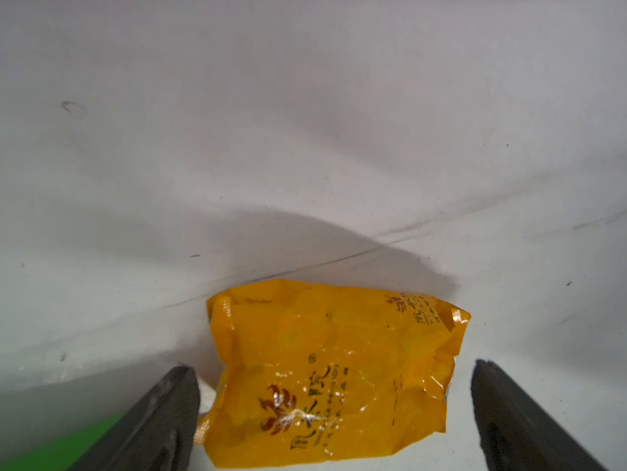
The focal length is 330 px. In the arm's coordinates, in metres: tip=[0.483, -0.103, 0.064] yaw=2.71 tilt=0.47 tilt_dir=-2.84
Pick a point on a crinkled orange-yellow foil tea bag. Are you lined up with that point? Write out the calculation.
Crinkled orange-yellow foil tea bag: at (339, 357)
Going straight down, the gripper lands at: (301, 342)
Error right in the image ~ 0.013 m
Error up in the image ~ -0.007 m
Image right, in the arm's axes = (cos(yaw), sin(yaw)) = (cos(2.71), sin(2.71)) = (-0.908, 0.418)
Image up, in the arm's axes = (-sin(yaw), cos(yaw)) = (-0.418, -0.908)
Move = error right * image right + error up * image up = 0.013 * (-0.908, 0.418) + (-0.007) * (-0.418, -0.908) = (-0.009, 0.012) m
Target = tip + move = (0.483, -0.103) + (-0.009, 0.012) = (0.474, -0.091) m
Length of the move = sqrt((-0.009)**2 + 0.012**2) = 0.015 m
Lined up (within 0.02 m)? 0.015 < 0.02, so yes
